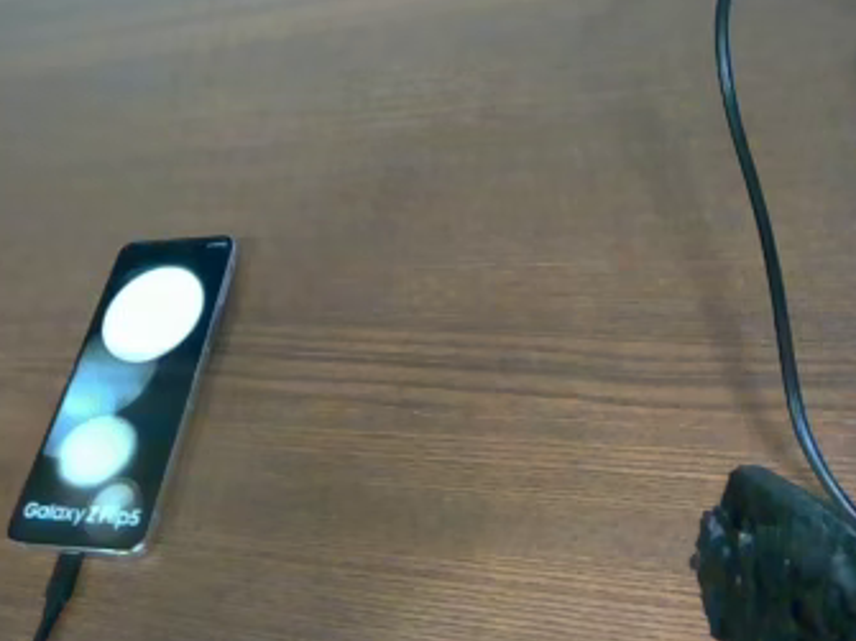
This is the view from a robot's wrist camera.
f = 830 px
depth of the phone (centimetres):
35.5
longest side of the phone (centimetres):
16.3
